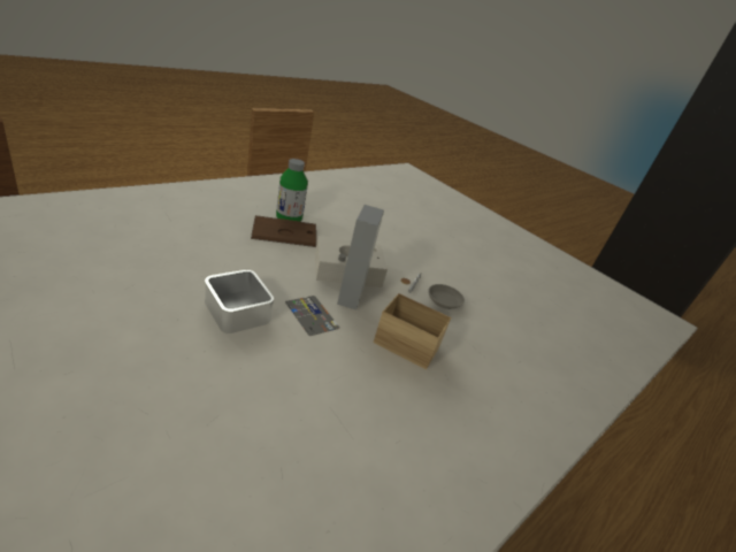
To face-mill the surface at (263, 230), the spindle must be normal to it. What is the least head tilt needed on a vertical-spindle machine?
Approximately 1 deg.
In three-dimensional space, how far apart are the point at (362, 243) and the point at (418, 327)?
Approximately 0.158 m.
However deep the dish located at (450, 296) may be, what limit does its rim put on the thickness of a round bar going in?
Approximately 0.063 m.
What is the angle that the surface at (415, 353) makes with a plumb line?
Approximately 0 deg.
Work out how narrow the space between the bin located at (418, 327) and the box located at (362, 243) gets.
Approximately 0.057 m.
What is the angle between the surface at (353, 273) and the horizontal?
Approximately 90 deg.
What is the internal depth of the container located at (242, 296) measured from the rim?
Approximately 0.038 m.
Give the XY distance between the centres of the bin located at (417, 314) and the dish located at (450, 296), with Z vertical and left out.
Approximately 0.159 m.
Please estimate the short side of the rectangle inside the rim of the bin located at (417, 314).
Approximately 0.057 m.
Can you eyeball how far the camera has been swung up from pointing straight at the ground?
Approximately 58 deg.
